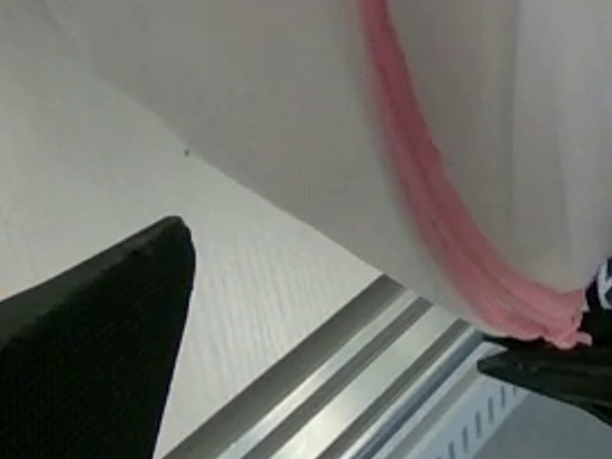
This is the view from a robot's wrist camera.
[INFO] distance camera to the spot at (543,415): 50.5 centimetres
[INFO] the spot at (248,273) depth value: 29.0 centimetres
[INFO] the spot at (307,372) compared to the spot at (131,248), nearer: the spot at (131,248)
